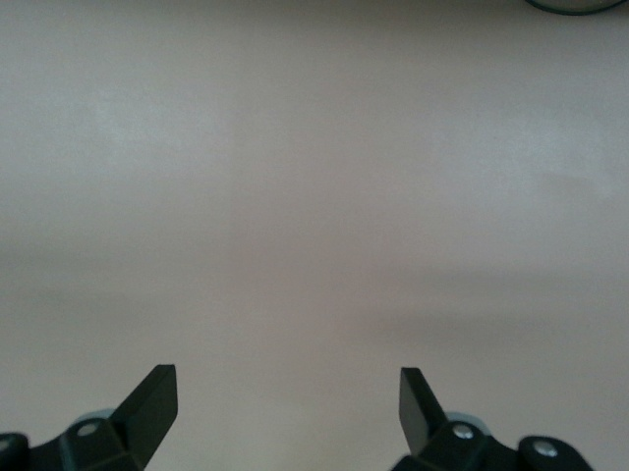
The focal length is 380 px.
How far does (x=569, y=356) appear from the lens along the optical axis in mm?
620

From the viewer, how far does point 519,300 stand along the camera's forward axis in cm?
60.5

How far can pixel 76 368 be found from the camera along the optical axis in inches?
23.83

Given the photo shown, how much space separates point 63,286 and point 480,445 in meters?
0.655

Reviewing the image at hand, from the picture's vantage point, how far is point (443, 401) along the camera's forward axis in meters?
0.626

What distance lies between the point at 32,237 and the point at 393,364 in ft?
1.954

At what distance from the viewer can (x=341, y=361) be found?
61.3 centimetres

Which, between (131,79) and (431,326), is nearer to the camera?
(131,79)

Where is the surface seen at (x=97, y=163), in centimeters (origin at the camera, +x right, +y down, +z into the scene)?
(-32.6, -11.0, 56.1)

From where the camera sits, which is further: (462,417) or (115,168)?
(462,417)

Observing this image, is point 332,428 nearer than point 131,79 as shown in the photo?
No

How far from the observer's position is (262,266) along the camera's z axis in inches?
23.11

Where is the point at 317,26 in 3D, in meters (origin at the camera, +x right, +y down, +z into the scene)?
(0.001, -0.301, 0.541)

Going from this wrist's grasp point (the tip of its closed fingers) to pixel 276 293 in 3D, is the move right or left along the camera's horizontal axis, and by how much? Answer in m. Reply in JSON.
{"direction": "left", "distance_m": 0.052}

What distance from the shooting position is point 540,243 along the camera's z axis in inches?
23.33

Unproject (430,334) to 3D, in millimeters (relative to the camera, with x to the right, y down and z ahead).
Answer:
(183, 156, 609)

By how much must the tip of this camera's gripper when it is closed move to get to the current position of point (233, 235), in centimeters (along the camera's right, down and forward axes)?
(-11.6, -6.3, 41.5)

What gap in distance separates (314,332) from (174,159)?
0.341 metres

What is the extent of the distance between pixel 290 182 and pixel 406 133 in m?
0.187

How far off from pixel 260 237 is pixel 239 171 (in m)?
0.105

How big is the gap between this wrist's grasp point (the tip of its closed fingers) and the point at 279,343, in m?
0.458

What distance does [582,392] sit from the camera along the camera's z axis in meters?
0.629

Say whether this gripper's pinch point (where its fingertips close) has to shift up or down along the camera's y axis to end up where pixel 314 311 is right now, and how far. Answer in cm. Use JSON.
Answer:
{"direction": "down", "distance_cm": 5.8}

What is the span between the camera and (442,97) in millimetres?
559

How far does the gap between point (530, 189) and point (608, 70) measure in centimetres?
20.5
